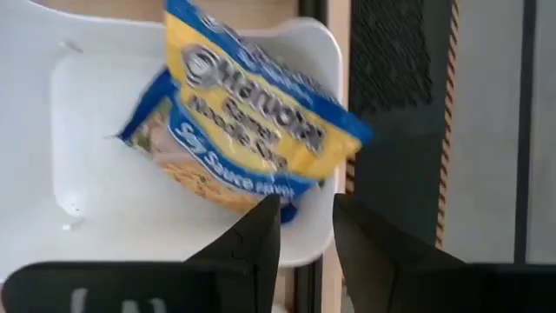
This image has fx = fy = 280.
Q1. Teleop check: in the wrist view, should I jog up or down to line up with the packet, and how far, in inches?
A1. In the gripper frame, the vertical correction needed to align with the packet is 0.7 inches up.

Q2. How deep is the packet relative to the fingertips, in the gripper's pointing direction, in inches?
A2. Along where the gripper points, the separation between its tips and the packet is 2.3 inches.

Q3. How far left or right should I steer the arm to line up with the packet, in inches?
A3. Lining my fingers up with the packet takes a sideways move of 1.4 inches to the left.

